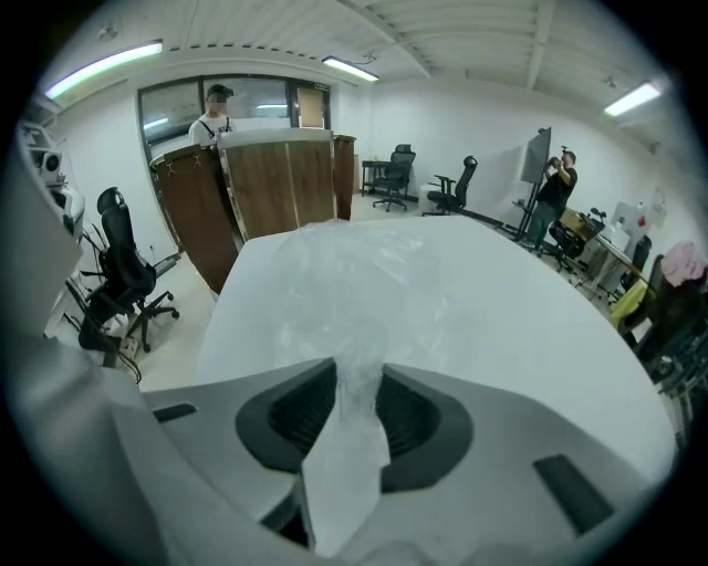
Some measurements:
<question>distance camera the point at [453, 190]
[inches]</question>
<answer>100.5 inches from the camera.</answer>
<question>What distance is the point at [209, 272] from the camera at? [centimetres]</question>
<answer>The camera is 84.7 centimetres from the point at [209, 272].</answer>
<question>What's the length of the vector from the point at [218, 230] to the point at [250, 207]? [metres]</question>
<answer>0.220 metres</answer>
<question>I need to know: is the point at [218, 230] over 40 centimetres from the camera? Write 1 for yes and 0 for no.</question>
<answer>1</answer>
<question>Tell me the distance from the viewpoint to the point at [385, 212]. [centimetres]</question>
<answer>It's about 282.0 centimetres away.</answer>
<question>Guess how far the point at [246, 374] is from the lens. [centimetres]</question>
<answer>Maybe 14.1 centimetres.</answer>
